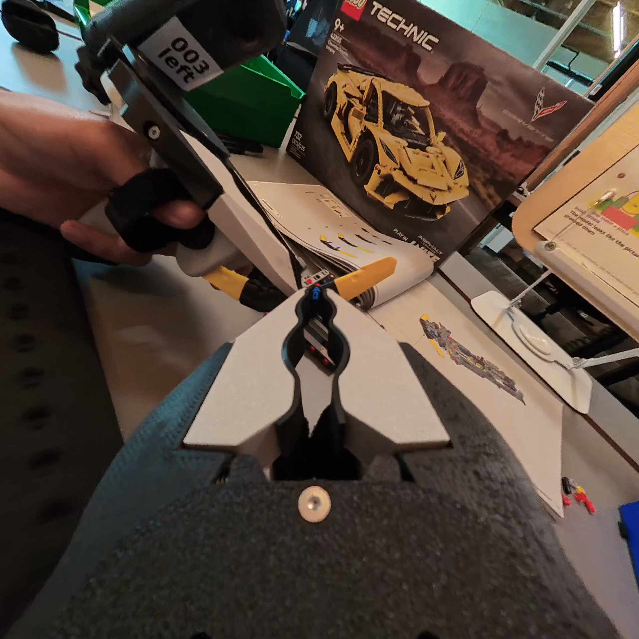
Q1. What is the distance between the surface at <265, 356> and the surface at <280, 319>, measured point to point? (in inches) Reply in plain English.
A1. The real-world distance between the surface at <265, 356> and the surface at <280, 319> is approximately 0.9 in.

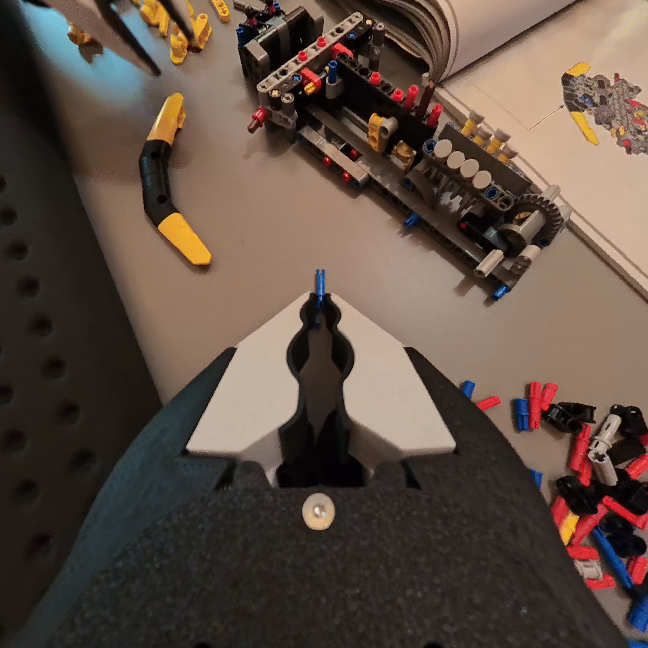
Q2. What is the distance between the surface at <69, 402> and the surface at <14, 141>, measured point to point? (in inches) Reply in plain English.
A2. The real-world distance between the surface at <69, 402> and the surface at <14, 141> is approximately 6.0 in.

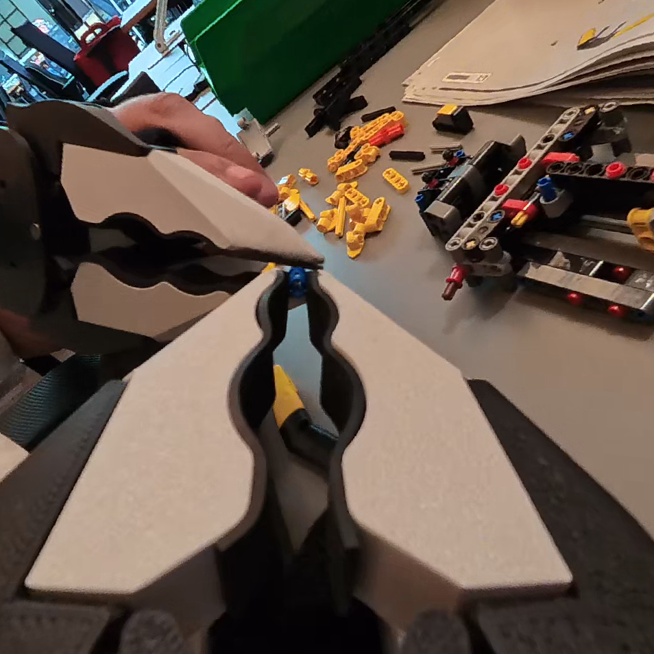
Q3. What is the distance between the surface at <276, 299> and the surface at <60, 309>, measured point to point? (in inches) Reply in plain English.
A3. The real-world distance between the surface at <276, 299> and the surface at <60, 309> is approximately 5.0 in.

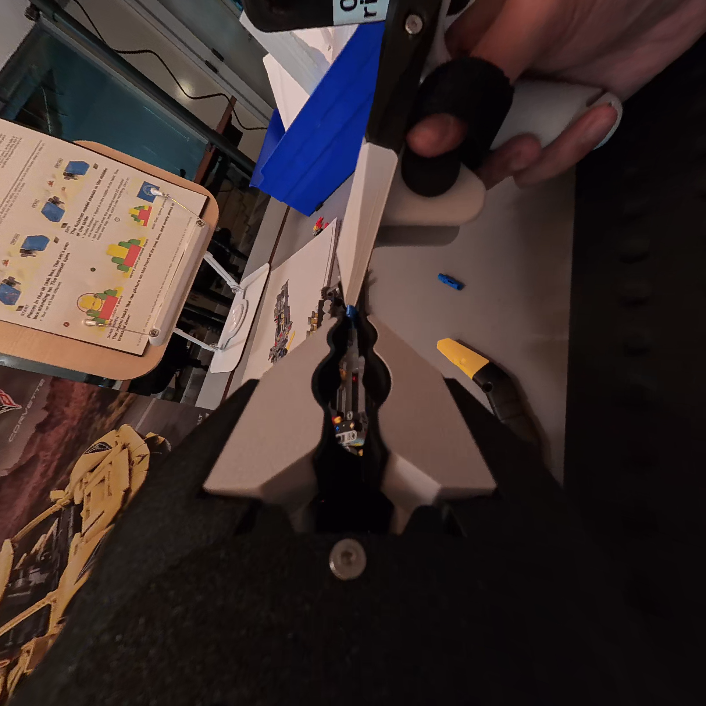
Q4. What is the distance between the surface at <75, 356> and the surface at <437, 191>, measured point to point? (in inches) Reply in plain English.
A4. The real-world distance between the surface at <75, 356> and the surface at <437, 191> is approximately 20.2 in.

